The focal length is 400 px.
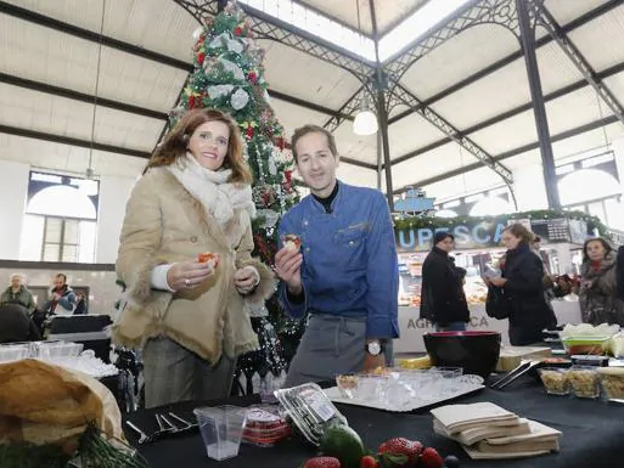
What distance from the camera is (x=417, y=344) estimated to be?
285 inches

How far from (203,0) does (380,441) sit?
9.74m

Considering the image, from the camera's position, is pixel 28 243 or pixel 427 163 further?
pixel 427 163

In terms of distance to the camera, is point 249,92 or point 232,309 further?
point 249,92

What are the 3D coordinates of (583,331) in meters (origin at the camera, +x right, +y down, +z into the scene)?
(1.06, 0.38, 1.53)

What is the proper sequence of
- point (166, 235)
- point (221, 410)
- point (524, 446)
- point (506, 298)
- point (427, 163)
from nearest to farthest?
point (524, 446)
point (221, 410)
point (166, 235)
point (506, 298)
point (427, 163)

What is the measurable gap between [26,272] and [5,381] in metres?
13.2

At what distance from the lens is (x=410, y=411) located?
828 mm

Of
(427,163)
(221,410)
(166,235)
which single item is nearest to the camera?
(221,410)

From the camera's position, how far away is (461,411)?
2.15 feet

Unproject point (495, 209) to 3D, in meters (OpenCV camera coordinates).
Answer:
(7.69, -1.02, 16.49)

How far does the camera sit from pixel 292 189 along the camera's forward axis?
3.95m

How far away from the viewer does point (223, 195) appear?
1538 mm

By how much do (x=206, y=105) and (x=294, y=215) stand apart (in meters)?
2.49

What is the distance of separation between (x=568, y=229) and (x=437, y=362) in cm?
734

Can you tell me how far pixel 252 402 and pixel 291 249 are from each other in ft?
1.66

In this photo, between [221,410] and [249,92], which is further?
[249,92]

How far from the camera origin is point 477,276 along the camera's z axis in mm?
7822

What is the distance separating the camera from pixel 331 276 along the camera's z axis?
5.07 ft

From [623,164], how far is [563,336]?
15.0 metres

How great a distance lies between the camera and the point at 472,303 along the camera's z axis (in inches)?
284

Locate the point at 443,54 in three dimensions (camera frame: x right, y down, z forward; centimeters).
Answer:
(365, -499, 1097)

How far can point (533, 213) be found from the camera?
7312 millimetres
